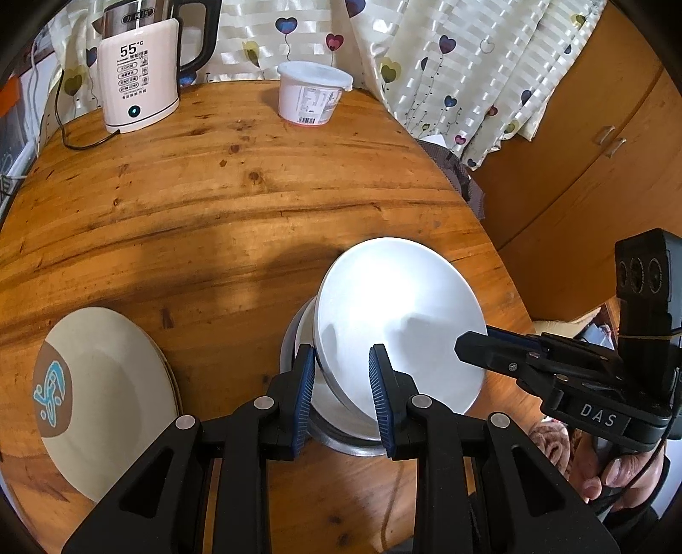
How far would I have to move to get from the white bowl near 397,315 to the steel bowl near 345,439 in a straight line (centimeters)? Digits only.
8.8
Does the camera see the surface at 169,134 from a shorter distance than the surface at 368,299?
no
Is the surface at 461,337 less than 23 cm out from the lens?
yes
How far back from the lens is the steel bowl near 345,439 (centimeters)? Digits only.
14.5
